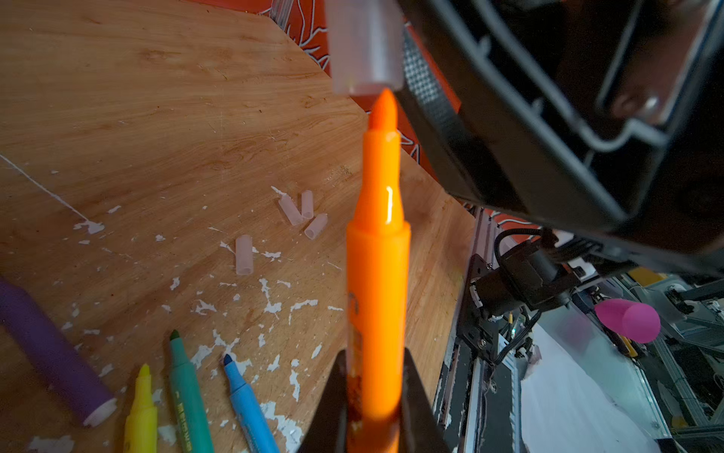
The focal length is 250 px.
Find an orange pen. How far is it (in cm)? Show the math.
Location: (378, 255)
Opposite edges: (346, 271), (408, 271)
Span in the image = 408 - 346 = 62 px
True span ≈ 1.5 cm
Distance = focal length · true span / span in the image = 250 · 1.5 / 62 = 6.0 cm
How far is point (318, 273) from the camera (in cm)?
29.7
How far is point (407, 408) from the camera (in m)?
0.069
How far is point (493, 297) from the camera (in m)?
0.396
